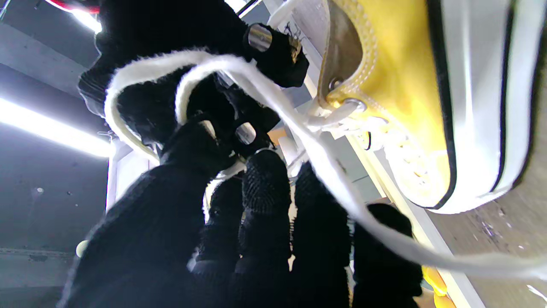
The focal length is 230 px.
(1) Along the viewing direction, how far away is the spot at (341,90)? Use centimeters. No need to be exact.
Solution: 11 centimeters from the camera.
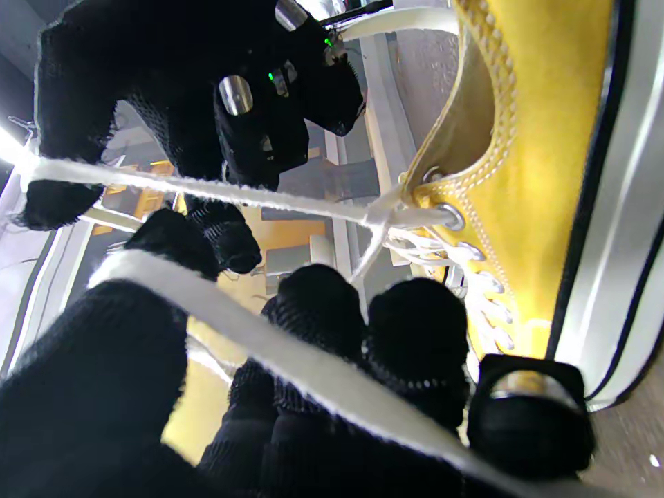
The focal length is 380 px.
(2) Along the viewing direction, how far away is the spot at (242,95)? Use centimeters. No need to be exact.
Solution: 15 centimeters from the camera.
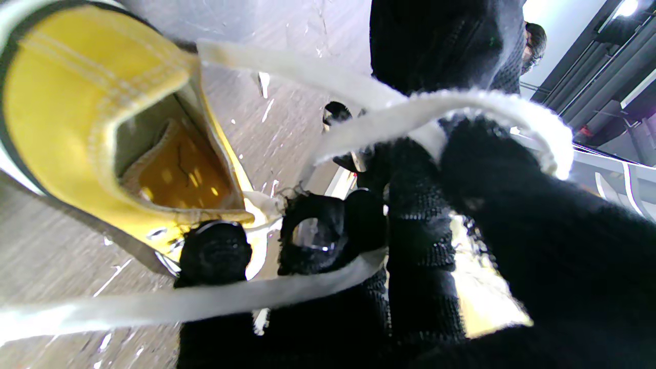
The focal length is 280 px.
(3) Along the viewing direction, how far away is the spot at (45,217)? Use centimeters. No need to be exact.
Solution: 12 centimeters from the camera.
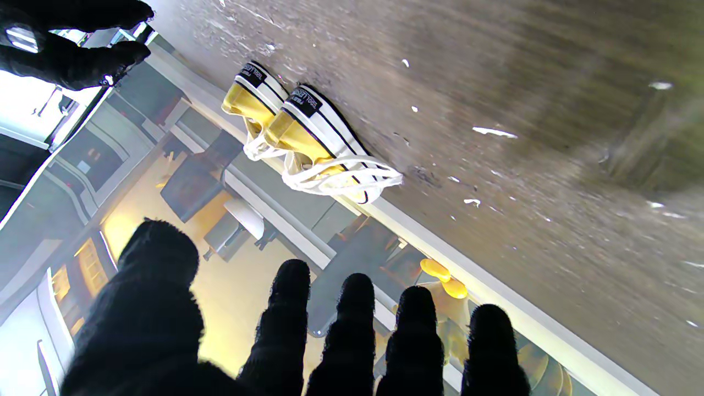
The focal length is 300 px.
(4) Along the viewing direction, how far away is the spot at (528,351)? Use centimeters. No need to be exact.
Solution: 45 centimeters from the camera.
